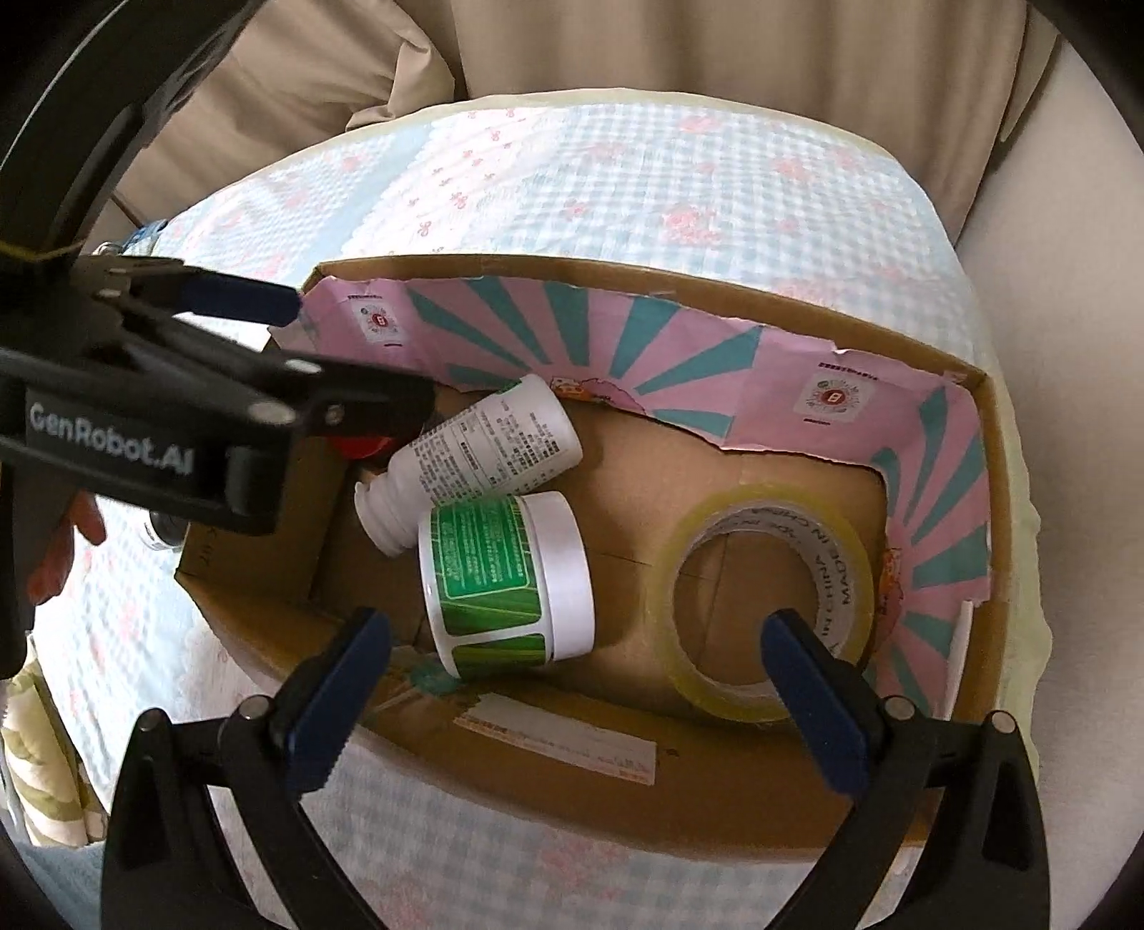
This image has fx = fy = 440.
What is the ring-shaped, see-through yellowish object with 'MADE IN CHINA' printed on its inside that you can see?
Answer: A roll of clear tape
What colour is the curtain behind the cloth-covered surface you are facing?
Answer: The curtain is beige.
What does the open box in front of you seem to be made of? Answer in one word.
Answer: Cardboard
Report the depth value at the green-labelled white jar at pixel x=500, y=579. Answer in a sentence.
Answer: Seen from the camera, the green-labelled white jar at pixel x=500, y=579 lies at a depth of 5.2 in.
